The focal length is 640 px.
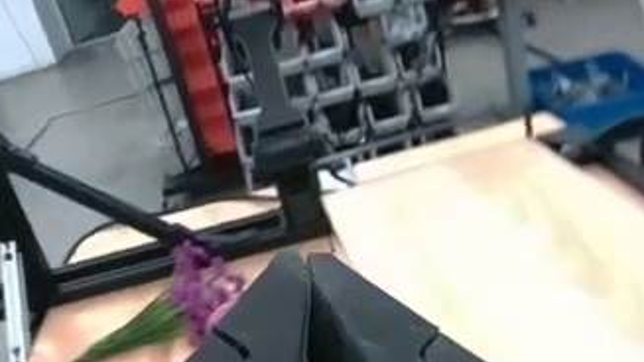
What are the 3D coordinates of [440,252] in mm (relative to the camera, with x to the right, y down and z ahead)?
(82, 51, 471)

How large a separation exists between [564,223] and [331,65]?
194.8 centimetres

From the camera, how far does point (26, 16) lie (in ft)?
16.01

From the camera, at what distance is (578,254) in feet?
1.42

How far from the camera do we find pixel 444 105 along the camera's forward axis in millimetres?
2473

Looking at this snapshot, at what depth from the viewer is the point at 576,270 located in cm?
41.9

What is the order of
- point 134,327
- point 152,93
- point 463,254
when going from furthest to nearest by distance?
point 152,93, point 134,327, point 463,254

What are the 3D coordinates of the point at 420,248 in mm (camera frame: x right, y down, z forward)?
(70, 50, 482)

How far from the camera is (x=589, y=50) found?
343.3cm

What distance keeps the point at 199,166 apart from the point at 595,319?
2.57m

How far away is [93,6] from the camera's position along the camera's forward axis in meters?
4.97

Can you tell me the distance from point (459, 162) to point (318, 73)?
5.949 ft

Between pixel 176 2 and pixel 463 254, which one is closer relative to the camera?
pixel 463 254

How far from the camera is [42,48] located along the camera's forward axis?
4.98 m

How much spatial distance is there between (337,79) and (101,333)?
5.849 ft

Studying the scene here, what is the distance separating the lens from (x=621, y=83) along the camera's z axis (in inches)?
110.80

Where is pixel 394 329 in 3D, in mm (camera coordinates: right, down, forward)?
(8, 17, 76)

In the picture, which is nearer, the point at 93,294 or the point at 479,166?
the point at 479,166

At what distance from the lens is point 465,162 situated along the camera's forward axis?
59.4cm

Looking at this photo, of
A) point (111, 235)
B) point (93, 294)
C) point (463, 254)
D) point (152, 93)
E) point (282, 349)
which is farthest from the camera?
point (152, 93)

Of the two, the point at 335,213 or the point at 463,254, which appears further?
the point at 335,213

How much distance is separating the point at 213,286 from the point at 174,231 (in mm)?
125

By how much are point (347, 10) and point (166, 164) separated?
3.942ft
